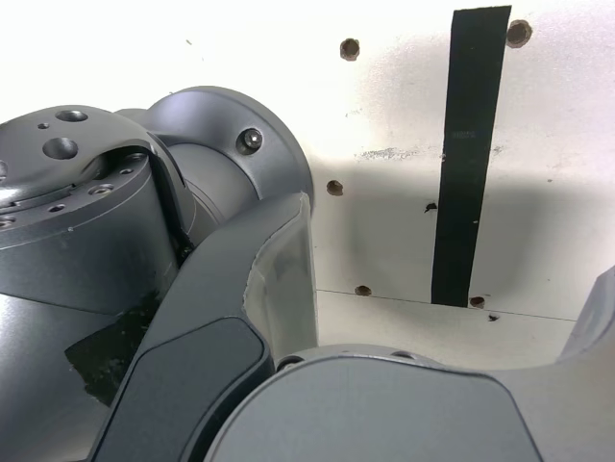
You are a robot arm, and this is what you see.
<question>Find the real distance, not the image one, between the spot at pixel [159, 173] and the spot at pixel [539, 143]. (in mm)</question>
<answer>152 mm.</answer>
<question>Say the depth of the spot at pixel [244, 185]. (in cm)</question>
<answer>18 cm.</answer>
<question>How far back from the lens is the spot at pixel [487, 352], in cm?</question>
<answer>23 cm.</answer>
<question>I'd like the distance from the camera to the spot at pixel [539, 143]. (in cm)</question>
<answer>16 cm.</answer>
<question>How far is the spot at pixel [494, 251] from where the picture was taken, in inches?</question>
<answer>8 in.</answer>
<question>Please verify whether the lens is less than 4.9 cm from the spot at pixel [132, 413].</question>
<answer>No.</answer>
